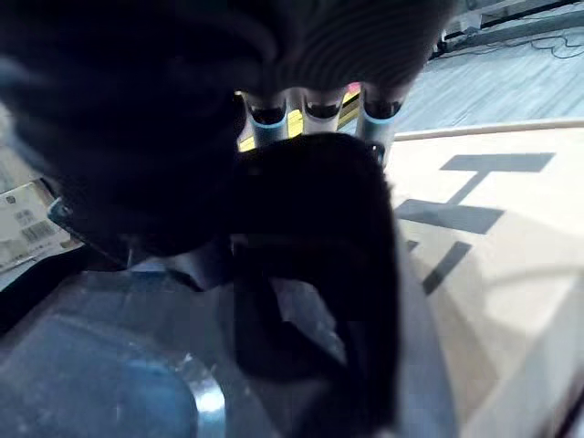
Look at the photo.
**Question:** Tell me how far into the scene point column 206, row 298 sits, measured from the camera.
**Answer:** approximately 11 cm

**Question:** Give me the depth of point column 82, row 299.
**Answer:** approximately 15 cm

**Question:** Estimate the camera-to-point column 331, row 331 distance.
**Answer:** approximately 9 cm

